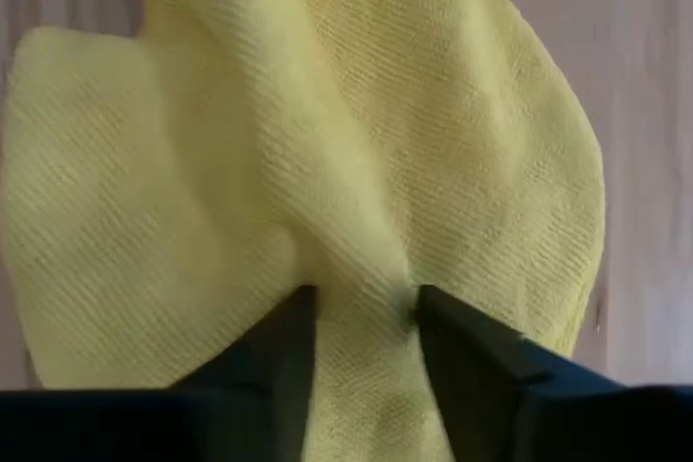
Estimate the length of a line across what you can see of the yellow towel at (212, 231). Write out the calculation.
True span: about 16.2 cm
Opposite edges: (1, 231), (602, 231)
Apparent span = 602 - 1 = 601 px
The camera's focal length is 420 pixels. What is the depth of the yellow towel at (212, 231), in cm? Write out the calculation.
Distance from the camera = focal length * true span / apparent span = 420 * 16.2 / 601 = 11.3 cm
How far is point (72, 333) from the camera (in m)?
0.102
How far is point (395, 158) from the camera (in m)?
0.118
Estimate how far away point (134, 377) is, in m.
0.103
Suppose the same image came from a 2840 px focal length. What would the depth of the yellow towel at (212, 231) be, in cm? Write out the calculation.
Distance from the camera = focal length * true span / apparent span = 2840 * 16.2 / 601 = 76.6 cm
